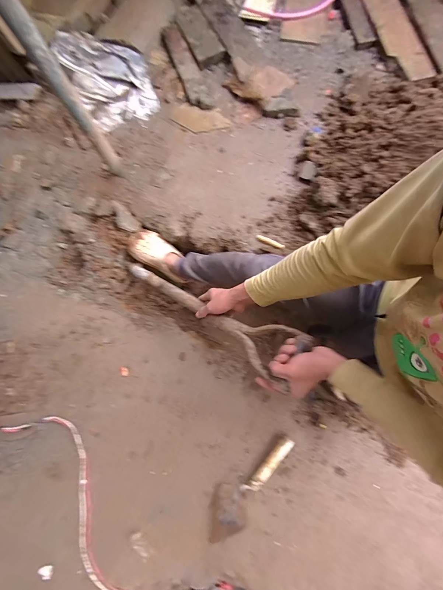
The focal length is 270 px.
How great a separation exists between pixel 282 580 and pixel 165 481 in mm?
370

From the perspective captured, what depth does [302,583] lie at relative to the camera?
671mm

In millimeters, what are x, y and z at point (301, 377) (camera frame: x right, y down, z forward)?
(134, 138, 458)

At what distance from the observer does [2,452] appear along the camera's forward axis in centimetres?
79.4

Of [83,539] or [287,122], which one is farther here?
[287,122]

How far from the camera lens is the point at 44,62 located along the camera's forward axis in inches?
24.48

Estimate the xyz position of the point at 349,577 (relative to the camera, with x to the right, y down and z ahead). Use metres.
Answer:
(0.313, 0.690, 0.668)

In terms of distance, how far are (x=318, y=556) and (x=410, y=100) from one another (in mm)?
1502

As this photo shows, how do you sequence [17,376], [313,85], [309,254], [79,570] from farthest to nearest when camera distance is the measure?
1. [313,85]
2. [17,376]
3. [79,570]
4. [309,254]

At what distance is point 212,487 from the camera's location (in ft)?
2.442

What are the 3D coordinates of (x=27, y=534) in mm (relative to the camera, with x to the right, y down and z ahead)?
(-526, 650, 742)

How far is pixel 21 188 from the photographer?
1.022 metres

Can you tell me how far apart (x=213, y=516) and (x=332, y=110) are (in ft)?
4.660

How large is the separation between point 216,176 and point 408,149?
0.595 meters

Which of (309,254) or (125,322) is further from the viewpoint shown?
(125,322)

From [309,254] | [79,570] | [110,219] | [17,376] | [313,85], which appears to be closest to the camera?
[309,254]

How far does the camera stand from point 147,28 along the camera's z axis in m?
1.217

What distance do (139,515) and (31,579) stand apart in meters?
0.295

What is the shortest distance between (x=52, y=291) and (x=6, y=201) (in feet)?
1.334

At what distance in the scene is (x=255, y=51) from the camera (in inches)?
44.36

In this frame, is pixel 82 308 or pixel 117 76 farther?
pixel 117 76

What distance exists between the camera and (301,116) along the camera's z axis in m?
1.044

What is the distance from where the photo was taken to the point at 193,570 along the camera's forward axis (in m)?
0.709
